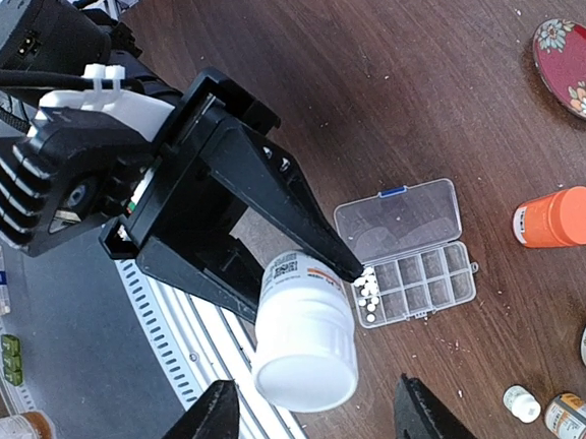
Figure out the depth difference between the point at column 127, row 349 and the closer point at column 125, row 194
Tell me briefly. 300 millimeters behind.
In three-dimensional space, how far apart are the point at column 54, row 383 and the point at column 342, row 103? Tell me briefly. Just about 607 millimeters.
which one closer to camera, the point at column 54, row 383 or the point at column 269, row 149? Tell me briefly. The point at column 269, row 149, it seems.
Tell me how far into the scene the point at column 342, row 103 sits, measured from the camera. Tell me briefly. Roughly 383 millimeters from the viewpoint.
Q: distance between the point at column 269, row 149 and the point at column 362, row 433? Tell me briefly. I get 354 millimeters.
